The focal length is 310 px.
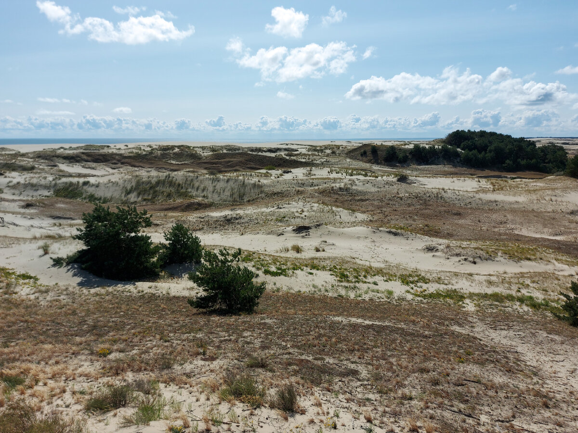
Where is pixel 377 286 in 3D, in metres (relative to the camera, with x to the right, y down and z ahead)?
(4.39, 3.46, 15.52)

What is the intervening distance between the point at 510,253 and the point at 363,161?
1816 inches

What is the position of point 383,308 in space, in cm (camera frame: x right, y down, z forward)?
(384, 372, 1272)

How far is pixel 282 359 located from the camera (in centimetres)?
712

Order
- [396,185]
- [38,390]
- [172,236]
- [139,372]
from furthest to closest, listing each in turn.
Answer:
[396,185] > [172,236] > [139,372] > [38,390]

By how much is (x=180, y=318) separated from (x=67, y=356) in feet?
11.1

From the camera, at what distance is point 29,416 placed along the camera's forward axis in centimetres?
443

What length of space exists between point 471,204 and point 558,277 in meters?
17.7

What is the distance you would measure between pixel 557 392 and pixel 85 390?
932 centimetres

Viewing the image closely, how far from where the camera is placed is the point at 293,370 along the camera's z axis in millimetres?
6648

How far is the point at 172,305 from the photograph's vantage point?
456 inches

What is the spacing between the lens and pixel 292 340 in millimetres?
8336

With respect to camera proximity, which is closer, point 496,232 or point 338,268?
point 338,268

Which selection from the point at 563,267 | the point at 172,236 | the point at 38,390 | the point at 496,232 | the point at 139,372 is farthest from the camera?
the point at 496,232

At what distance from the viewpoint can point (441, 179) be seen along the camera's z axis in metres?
44.0

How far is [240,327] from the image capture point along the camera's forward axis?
915 cm

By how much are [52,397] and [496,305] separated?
15302 millimetres

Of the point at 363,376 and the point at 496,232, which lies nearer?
the point at 363,376

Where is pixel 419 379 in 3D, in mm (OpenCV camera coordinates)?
(2804, 3496, 6730)

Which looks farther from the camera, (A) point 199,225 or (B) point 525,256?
(A) point 199,225

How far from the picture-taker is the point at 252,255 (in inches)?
729

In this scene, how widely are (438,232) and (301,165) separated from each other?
3468 cm

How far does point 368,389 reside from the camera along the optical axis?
6141mm
